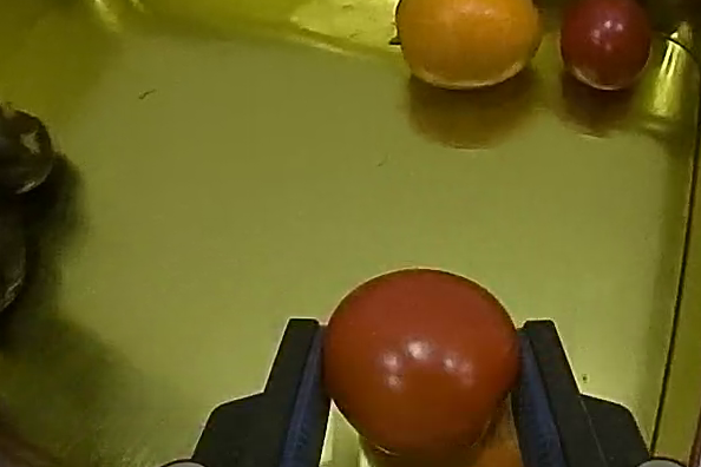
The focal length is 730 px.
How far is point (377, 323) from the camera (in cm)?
10.6
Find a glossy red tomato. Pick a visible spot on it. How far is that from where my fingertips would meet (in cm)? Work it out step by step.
Where the fingertips would meet: pixel (425, 356), depth ≈ 12.9 cm
Glossy red tomato: pixel (424, 361), depth ≈ 10.2 cm
Forward = object depth - fingertip depth = 10.2 - 12.9 = -2.7 cm
Right of the fingertips ≈ 0.0 cm
Down from the fingertips ≈ -0.7 cm
Total distance = √(forward² + right² + down²) = √((-2.7)² + 0.0² + (-0.7)²) = 2.8 cm
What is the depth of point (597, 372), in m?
0.17
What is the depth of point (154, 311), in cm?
18.3
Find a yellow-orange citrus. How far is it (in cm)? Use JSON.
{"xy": [467, 28], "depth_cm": 19.3}
